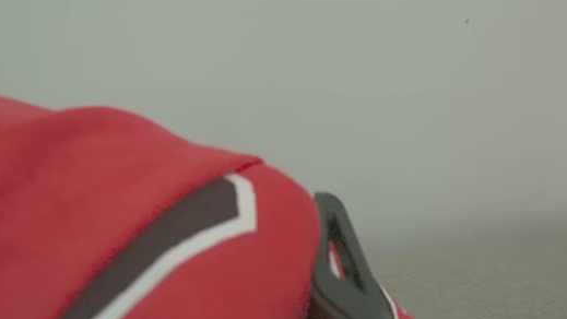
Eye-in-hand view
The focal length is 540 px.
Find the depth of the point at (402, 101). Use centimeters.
52.6 cm
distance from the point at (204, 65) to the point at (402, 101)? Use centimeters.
19.9 cm
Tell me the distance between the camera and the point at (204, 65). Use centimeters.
44.6 cm
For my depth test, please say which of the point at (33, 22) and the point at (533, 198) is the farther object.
the point at (533, 198)
